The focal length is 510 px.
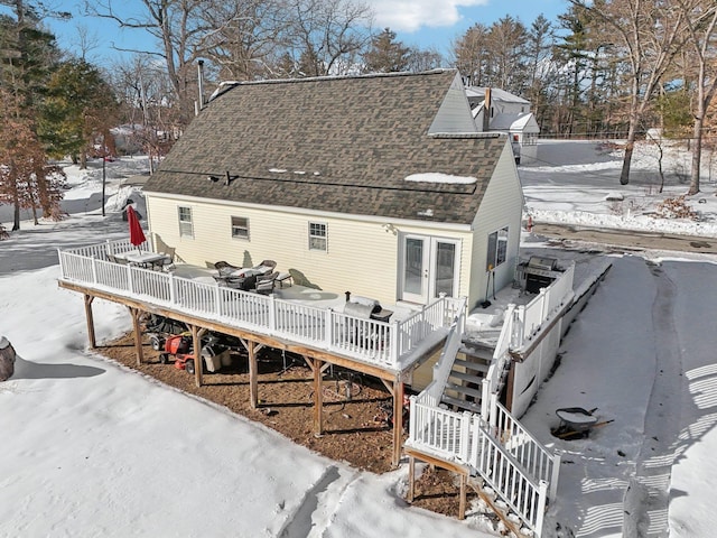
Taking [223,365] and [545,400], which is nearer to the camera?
[545,400]

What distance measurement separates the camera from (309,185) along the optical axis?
14.3 metres

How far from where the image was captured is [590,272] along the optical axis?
18219 millimetres

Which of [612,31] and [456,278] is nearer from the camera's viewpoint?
[456,278]

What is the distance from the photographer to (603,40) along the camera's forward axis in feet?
150

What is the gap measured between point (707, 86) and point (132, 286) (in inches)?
1457

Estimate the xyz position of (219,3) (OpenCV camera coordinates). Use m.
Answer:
(-10.37, -19.69, 38.16)

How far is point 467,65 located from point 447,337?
62.6 meters

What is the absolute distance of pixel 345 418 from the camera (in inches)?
493

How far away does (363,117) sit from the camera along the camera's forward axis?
15.2 metres

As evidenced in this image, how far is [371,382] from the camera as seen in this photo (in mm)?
13992

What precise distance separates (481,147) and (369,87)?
16.0ft

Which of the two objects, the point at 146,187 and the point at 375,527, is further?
the point at 146,187

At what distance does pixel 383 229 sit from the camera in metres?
12.8

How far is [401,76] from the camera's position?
1552 centimetres

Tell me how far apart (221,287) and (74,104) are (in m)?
32.2

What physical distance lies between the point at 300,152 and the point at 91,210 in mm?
30607

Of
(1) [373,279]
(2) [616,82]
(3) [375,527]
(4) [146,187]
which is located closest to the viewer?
(3) [375,527]

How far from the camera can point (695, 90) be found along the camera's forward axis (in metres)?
40.6

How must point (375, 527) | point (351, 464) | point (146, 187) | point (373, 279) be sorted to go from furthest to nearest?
1. point (146, 187)
2. point (373, 279)
3. point (351, 464)
4. point (375, 527)

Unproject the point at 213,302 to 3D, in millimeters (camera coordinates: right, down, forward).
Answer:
(-3596, 819, 12727)

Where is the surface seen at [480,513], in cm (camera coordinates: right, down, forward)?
(216, 436, 914)

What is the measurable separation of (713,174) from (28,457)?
44.4m
